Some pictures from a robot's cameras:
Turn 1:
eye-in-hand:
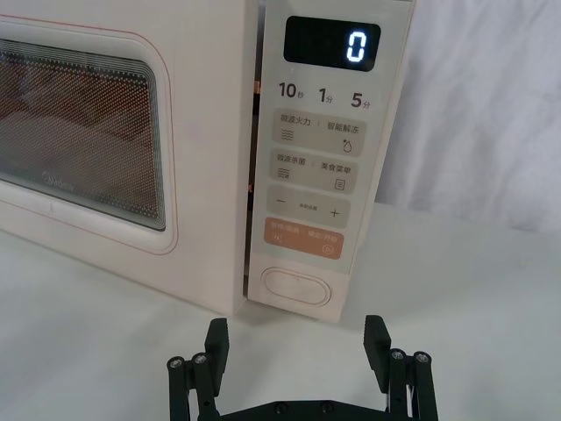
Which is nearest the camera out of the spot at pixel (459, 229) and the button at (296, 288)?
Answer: The button at (296, 288)
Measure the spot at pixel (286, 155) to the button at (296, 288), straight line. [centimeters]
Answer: About 10.9 centimetres
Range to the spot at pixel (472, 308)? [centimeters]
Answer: About 33.8 centimetres
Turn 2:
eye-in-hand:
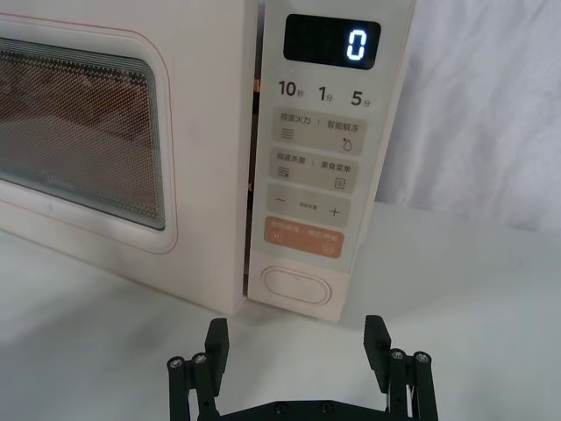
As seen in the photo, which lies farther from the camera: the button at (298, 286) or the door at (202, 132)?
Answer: The button
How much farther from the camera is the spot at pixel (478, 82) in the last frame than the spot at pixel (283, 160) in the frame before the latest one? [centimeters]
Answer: 25.6 centimetres
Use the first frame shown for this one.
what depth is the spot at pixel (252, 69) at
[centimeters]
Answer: About 20.1 centimetres
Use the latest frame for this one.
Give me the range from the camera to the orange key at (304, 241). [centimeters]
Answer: About 25.3 centimetres
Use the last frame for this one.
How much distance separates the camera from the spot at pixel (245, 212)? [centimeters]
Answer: About 25.6 centimetres
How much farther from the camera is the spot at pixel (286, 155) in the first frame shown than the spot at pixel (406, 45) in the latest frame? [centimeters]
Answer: 4.5 centimetres
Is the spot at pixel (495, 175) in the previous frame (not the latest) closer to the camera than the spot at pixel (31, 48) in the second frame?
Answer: No
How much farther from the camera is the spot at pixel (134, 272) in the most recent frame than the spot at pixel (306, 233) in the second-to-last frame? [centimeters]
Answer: 7.0 centimetres
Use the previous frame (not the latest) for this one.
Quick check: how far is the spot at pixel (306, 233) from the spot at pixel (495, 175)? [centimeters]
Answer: About 43.6 centimetres
